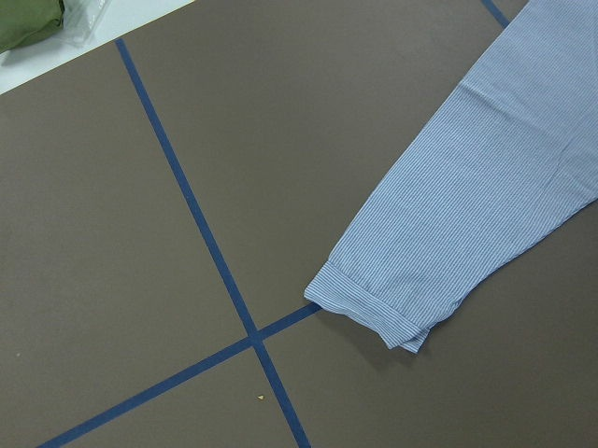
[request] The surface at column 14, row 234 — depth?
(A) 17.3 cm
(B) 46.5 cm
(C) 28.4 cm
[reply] B
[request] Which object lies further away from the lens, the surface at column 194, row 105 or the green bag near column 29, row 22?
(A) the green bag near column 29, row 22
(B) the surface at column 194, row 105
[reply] A
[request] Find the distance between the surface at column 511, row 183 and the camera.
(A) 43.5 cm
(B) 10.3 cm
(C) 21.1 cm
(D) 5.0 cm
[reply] A
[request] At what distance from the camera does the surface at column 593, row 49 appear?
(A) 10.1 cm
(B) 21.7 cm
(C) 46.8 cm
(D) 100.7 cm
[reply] C
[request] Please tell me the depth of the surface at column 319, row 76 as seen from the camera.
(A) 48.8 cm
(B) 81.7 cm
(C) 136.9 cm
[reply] A
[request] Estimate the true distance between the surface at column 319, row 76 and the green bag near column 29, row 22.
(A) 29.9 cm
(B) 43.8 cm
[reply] B
